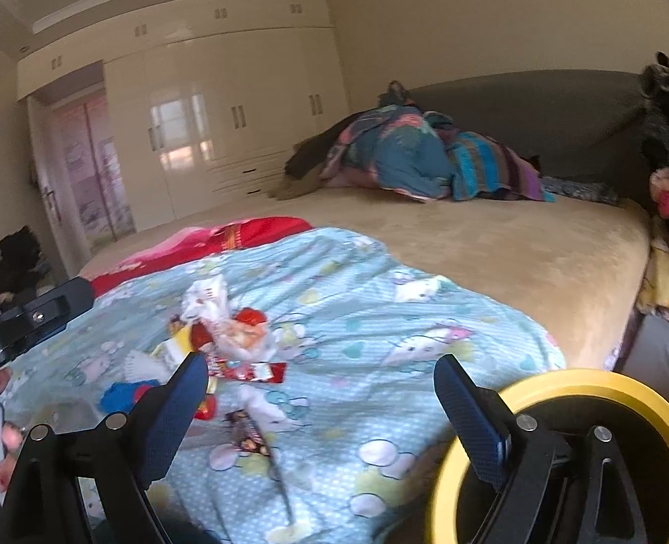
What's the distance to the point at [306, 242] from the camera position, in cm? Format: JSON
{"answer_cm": 70.6}
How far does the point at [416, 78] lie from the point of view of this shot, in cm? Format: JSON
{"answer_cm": 203.6}
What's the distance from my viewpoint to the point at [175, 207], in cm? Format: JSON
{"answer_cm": 251.6}
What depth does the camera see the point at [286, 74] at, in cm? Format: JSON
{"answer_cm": 257.5}
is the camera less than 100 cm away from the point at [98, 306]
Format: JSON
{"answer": true}
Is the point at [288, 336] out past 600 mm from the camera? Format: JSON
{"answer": false}
